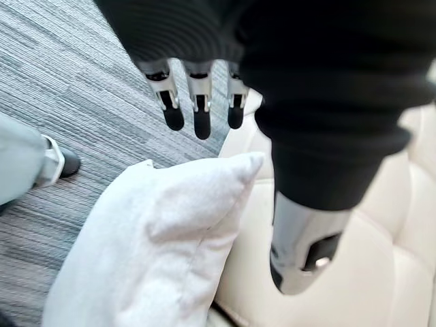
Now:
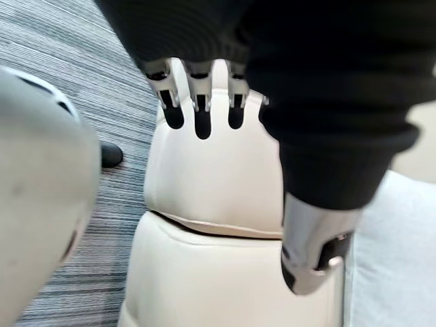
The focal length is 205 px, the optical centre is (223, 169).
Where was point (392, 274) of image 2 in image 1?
out of view
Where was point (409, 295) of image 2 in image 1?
out of view
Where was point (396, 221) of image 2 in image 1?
out of view
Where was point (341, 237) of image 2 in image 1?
on the gripper
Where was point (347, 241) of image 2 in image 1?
on the gripper
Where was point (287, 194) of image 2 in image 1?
on the gripper
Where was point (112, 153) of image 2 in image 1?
hidden
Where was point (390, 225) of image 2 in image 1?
out of view
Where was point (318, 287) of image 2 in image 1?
on the gripper
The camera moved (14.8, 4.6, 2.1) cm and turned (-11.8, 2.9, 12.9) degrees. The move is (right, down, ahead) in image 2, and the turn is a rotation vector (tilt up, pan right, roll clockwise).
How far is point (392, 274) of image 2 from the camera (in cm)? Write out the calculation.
Same point in image 1: out of view, so can't triangulate
Depth ≈ 33.8 cm
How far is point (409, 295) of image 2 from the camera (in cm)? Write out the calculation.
Same point in image 1: out of view, so can't triangulate
Depth ≈ 31.8 cm
